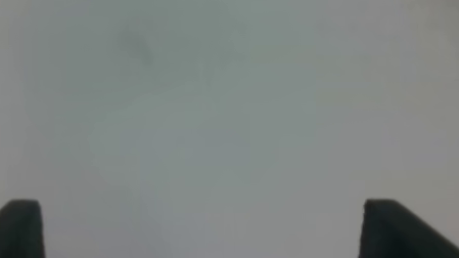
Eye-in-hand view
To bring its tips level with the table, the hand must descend 21.6cm.
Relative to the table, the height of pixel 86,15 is 0.0cm.
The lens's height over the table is 33.3cm.
